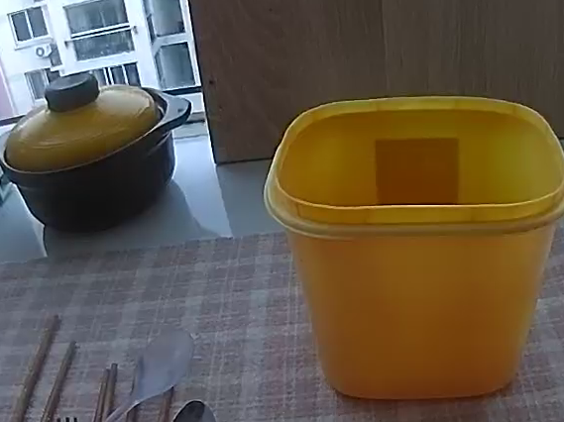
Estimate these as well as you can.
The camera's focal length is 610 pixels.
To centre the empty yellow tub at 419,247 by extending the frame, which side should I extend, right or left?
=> Right.
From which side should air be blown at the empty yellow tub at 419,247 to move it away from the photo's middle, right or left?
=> Left.
